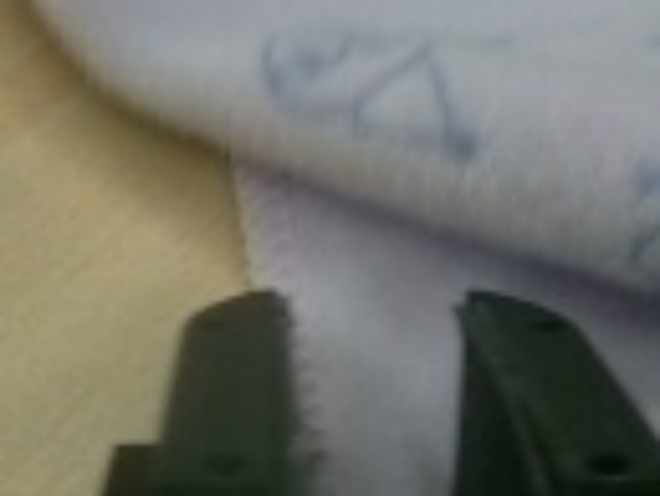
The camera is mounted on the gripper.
Query: How much distance separates the camera from pixel (x=232, y=457), in cm?
Result: 7.7 cm
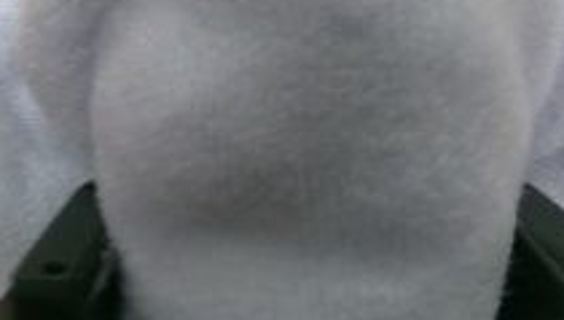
Query: How much distance separates the camera from pixel (x=22, y=176), in cm?
Result: 8.8 cm
